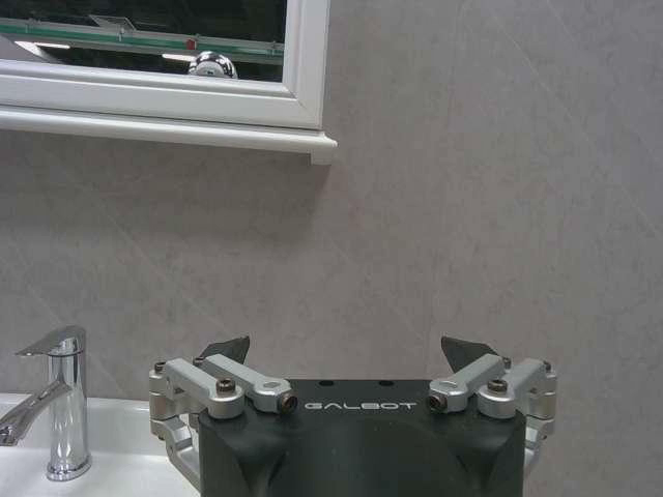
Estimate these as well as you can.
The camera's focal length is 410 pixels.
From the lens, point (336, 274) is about 57.7 cm away.
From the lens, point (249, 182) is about 56.4 cm away.
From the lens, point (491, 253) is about 58.0 cm away.
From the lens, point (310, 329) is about 58.3 cm away.
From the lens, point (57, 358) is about 48.1 cm away.
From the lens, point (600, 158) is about 57.3 cm away.
